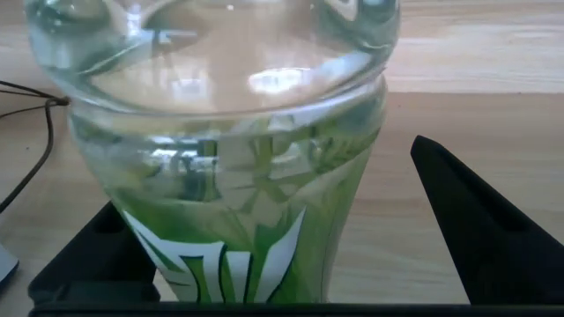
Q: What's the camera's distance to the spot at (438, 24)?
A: ~34.1cm
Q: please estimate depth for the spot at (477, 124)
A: ~30.0cm
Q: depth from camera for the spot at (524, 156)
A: ~25.3cm
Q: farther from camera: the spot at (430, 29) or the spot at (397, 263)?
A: the spot at (430, 29)
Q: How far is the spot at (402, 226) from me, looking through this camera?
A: ~20.1cm
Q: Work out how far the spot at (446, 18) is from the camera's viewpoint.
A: ~33.6cm
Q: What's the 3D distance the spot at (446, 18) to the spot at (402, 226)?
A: ~27.3cm
